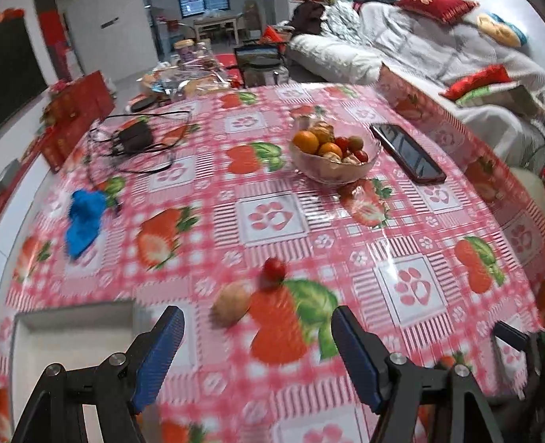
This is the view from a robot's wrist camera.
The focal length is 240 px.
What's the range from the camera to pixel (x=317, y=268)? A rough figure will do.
Its depth is about 23 cm.

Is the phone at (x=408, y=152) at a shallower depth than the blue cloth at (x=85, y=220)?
no

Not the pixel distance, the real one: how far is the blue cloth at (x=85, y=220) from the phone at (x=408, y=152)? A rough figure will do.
Around 51 cm.

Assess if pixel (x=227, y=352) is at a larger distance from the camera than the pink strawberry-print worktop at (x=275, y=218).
no

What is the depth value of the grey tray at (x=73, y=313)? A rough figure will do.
Roughly 17 cm from the viewpoint.

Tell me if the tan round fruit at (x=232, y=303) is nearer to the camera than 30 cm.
yes

